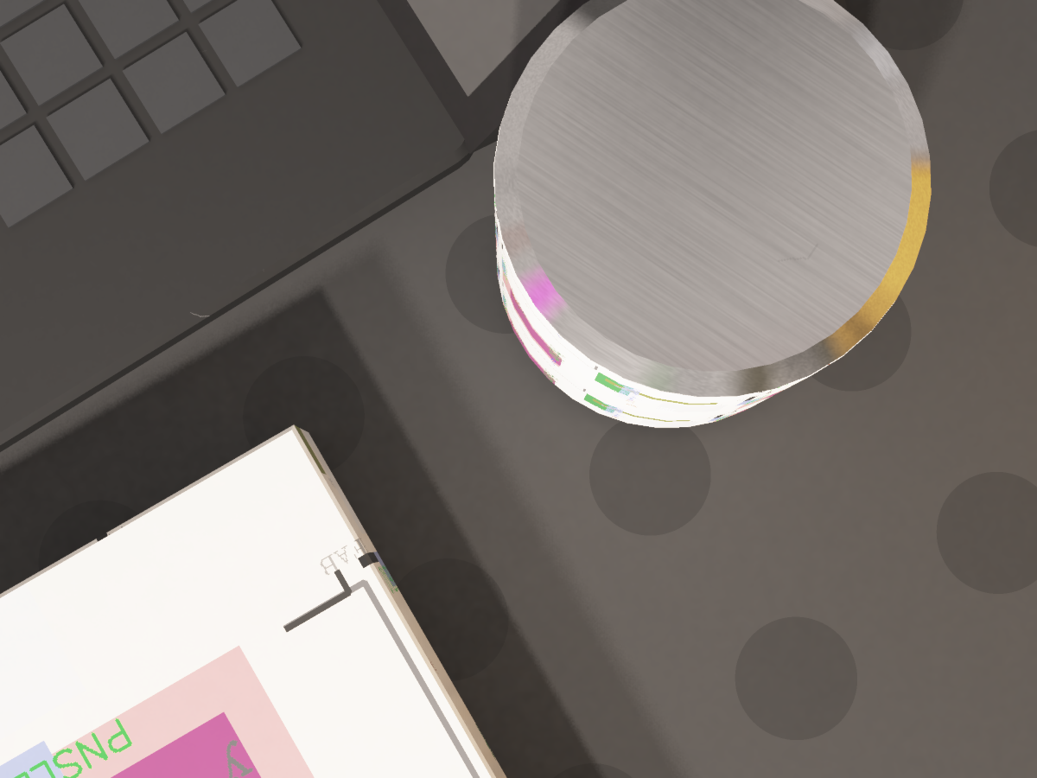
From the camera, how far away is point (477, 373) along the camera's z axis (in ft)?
1.524

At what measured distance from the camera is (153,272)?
45.4 centimetres

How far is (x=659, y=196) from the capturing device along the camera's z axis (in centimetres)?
35.6

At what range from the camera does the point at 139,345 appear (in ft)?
1.485

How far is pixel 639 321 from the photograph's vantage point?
35.5cm

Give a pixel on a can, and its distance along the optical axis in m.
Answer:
(704, 201), 0.356 m

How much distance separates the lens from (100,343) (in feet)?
1.485

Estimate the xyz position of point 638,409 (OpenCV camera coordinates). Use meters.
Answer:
(0.023, 0.004, 0.412)

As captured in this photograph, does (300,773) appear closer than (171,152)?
Yes

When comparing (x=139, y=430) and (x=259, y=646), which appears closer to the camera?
(x=259, y=646)

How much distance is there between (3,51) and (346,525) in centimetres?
12.8

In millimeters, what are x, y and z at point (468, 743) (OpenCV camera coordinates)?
(-10, 71, 425)

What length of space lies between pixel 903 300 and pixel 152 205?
6.44 inches

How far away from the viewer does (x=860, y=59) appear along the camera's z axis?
1.175ft

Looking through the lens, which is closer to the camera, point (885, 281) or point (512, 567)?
point (885, 281)

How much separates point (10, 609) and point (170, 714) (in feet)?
0.126

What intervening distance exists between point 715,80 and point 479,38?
3.59 inches

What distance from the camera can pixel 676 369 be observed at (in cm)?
35.5
